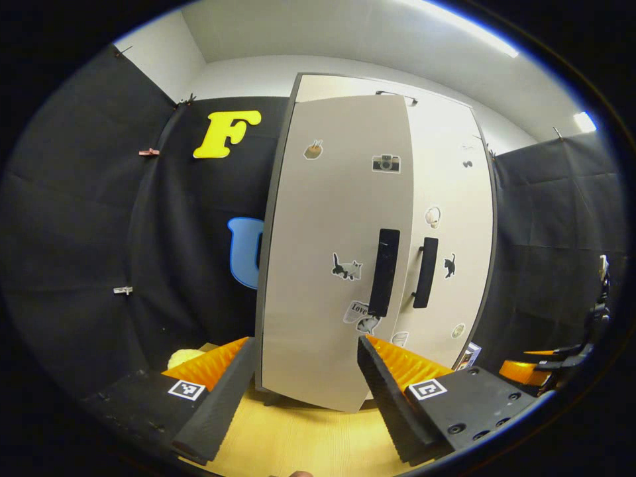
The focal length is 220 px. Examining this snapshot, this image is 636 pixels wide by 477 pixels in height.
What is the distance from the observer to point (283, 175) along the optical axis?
369 mm

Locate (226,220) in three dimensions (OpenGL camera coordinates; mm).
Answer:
(-360, 82, -774)

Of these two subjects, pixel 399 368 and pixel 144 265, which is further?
pixel 144 265

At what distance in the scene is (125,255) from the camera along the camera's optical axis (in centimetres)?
63.2

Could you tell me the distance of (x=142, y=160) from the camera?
654 mm

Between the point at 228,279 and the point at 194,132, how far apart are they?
0.803 meters

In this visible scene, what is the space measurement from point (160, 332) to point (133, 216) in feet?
2.052

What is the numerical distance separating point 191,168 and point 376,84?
31.90 inches

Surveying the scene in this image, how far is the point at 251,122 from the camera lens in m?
0.809

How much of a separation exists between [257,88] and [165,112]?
0.515 m

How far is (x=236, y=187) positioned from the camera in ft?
2.575

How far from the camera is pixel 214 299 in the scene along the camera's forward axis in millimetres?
756

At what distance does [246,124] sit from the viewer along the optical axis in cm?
80.5

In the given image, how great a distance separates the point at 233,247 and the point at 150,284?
1.515ft

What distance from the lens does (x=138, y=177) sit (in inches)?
26.07

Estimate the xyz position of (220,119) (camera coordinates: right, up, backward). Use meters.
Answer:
(-0.457, 0.653, -0.789)

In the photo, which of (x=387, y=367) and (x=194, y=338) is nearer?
(x=387, y=367)

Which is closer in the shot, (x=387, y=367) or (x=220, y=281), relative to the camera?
(x=387, y=367)

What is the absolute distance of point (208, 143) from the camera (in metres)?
0.776

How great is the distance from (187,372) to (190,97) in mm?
1383

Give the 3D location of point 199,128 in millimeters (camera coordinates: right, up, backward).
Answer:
(-566, 607, -776)
